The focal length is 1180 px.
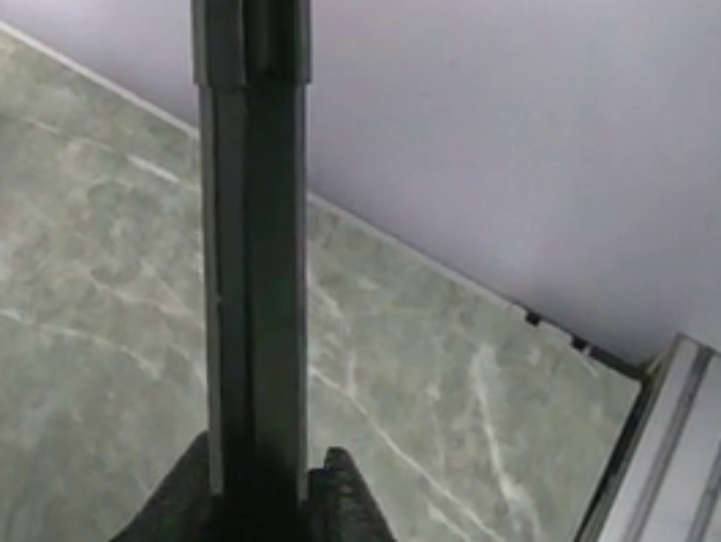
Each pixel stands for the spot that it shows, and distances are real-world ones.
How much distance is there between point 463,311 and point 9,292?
0.799 ft

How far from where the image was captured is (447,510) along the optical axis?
0.565 metres

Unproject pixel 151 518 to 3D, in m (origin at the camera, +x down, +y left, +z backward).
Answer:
(0.025, 0.021, -0.115)

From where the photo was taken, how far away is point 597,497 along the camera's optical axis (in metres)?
0.598

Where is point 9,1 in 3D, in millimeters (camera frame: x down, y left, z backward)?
(-165, 216, -723)

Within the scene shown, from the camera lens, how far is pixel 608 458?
0.613 meters

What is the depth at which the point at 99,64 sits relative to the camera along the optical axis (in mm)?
723

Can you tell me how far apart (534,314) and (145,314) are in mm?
228

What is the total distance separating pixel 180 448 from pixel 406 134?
22.7 centimetres

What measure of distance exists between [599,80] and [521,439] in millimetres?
186

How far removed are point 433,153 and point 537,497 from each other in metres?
0.202

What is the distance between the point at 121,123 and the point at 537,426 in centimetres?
29.1

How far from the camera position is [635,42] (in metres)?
0.578

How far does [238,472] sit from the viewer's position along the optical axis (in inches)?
4.31

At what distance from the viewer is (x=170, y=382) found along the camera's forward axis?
57.2 centimetres

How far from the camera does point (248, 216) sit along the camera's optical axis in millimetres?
106

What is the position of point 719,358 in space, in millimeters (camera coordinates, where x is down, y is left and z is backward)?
(51, -206, -678)

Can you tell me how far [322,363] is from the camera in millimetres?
603
